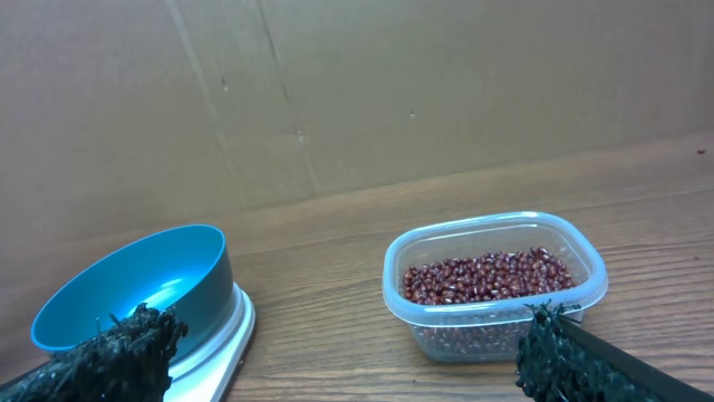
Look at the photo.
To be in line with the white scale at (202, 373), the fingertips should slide 13.3cm left.
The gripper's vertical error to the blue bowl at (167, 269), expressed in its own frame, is 17.0cm down.
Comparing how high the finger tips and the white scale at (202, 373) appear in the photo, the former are higher.
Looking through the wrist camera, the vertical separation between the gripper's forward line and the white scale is 19.6cm down.
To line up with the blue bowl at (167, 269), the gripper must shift left.
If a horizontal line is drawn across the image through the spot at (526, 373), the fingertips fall above it.
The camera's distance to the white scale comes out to 31.2cm.
